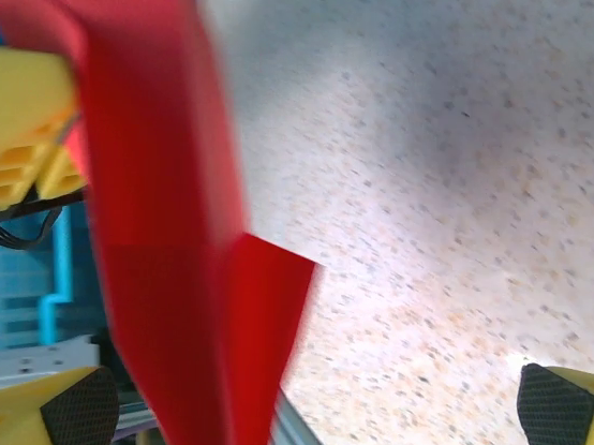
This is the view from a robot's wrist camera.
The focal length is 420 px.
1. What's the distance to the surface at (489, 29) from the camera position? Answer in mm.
167 mm
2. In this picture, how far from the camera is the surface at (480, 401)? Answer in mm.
170 mm
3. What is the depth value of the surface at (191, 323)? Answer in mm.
102 mm
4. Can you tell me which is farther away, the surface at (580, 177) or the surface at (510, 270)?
the surface at (510, 270)
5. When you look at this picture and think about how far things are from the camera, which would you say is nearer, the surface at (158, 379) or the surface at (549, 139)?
the surface at (158, 379)
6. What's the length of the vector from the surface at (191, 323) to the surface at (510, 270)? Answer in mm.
122 mm
